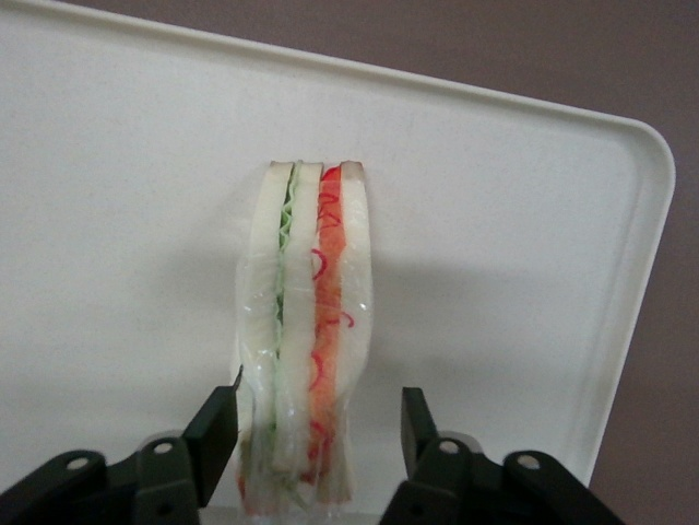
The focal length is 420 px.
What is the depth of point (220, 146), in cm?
20.7
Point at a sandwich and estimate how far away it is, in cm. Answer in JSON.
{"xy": [305, 328], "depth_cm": 15.4}
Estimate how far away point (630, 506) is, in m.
0.28
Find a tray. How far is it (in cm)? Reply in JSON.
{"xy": [490, 219], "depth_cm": 23.1}
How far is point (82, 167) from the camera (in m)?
0.20
